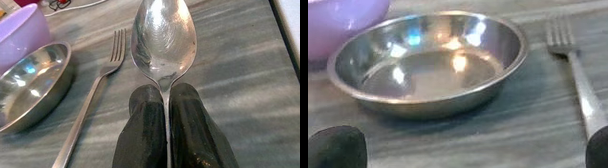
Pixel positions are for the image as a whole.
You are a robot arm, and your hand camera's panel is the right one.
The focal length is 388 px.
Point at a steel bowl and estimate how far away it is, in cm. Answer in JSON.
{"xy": [426, 61], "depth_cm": 29.6}
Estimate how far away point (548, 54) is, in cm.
29.7
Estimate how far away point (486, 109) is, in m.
0.25
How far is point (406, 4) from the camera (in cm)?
43.2
